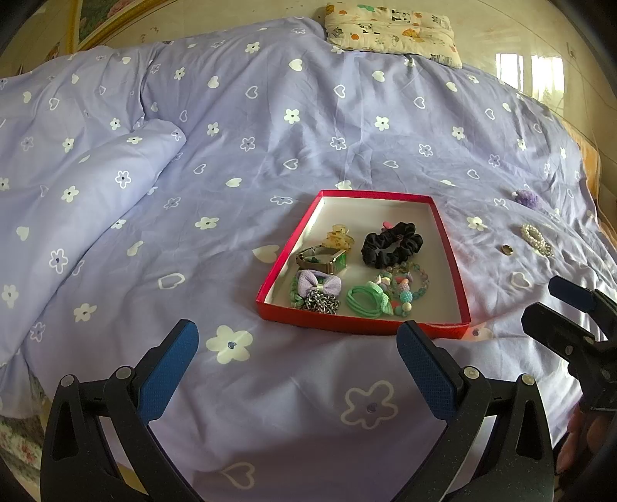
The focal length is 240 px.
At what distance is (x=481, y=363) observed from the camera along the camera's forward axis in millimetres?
126

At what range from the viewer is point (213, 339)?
0.204 metres

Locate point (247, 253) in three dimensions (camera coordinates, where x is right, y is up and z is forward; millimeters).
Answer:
(-70, 2, 327)

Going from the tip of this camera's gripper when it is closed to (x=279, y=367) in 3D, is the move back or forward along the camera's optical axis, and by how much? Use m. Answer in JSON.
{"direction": "forward", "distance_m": 0.049}

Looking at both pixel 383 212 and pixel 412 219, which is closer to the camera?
pixel 412 219

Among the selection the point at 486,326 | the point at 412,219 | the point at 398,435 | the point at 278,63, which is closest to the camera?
the point at 398,435

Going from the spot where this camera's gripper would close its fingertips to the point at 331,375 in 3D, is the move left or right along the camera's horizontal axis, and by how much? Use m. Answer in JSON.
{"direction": "right", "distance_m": 0.026}

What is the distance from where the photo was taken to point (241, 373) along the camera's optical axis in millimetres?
177

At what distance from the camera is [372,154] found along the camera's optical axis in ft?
1.783

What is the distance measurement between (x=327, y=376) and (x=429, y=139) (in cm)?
65.3

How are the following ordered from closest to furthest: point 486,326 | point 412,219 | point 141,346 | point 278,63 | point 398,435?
1. point 398,435
2. point 486,326
3. point 141,346
4. point 412,219
5. point 278,63

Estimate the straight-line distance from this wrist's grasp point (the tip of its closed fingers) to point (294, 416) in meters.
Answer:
0.084

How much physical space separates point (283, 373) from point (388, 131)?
619mm

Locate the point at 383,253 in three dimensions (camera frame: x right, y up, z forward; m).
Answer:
(0.106, 0.000, 0.279)

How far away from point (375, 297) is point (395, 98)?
1.937 ft

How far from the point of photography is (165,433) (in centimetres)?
13.5

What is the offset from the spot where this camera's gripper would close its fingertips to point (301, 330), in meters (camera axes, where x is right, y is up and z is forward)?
(0.004, -0.039, 0.092)

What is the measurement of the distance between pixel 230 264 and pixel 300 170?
1.038 feet

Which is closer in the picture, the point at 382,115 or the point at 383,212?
the point at 383,212

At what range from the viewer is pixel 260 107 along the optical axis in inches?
21.44

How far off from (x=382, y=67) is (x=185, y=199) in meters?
0.636

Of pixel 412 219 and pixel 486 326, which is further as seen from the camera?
pixel 412 219

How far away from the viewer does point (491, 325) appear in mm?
172

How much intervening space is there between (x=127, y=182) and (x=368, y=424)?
612 mm

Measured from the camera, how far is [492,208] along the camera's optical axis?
36.0cm

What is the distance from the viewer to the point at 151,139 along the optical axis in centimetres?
50.5

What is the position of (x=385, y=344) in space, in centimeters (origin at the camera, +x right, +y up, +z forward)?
(7.2, -7.3, 17.4)
